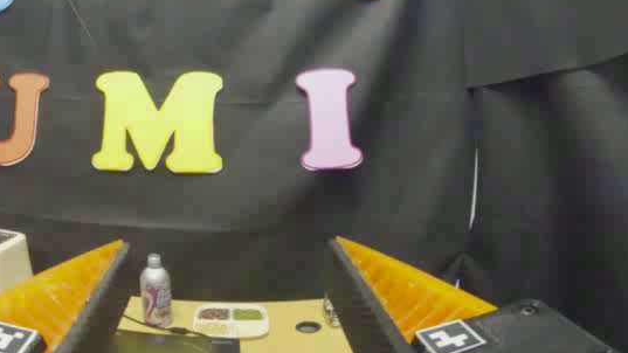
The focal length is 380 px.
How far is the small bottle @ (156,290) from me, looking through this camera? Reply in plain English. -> It's 69.8 cm away.
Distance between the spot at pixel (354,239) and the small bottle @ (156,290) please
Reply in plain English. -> Somewhere around 56.1 cm.
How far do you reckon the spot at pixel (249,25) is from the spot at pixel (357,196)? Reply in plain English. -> It's about 63.7 cm.
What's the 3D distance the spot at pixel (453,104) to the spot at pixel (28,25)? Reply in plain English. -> The distance is about 133.8 cm.
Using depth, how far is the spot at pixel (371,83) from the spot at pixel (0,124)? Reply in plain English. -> It comes to 109.7 cm.
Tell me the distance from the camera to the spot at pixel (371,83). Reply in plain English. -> Maybe 102.2 cm.
